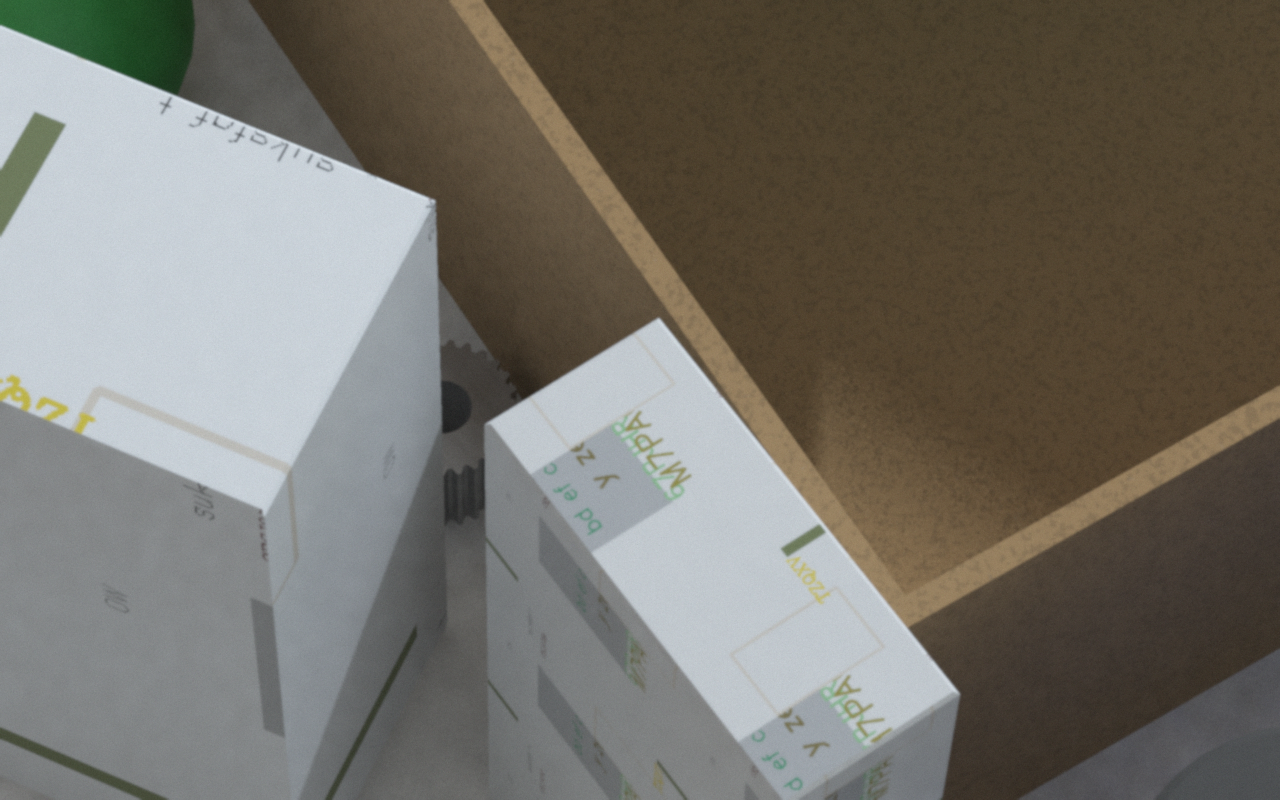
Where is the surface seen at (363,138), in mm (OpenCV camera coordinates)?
(-58, -55, 1138)

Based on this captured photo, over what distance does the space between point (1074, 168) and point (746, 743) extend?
0.272 meters

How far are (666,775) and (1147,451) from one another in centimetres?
19.7

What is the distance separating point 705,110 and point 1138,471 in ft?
0.659

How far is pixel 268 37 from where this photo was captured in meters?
1.165

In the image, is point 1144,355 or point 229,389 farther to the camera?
point 1144,355

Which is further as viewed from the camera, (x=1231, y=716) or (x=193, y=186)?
(x=1231, y=716)

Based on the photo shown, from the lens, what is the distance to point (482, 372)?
3.616ft

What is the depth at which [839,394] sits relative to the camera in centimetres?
112.4

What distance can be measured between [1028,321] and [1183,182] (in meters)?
0.048

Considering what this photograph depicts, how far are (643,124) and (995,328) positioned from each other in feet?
0.290

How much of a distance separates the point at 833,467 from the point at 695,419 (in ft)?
0.586

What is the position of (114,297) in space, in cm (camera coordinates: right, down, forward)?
(-9.1, -1.8, 93.6)

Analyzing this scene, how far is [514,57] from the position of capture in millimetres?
1024

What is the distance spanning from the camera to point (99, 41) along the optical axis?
1098 millimetres

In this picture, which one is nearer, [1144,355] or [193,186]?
[193,186]

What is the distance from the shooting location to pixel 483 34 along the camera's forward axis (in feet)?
3.367

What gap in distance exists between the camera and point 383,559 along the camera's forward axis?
1020 mm

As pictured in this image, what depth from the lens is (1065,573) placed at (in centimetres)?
99.4

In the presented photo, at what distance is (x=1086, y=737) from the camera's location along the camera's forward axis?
1.078 metres

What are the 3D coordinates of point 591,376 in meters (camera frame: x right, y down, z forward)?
(-0.008, -0.004, 0.944)
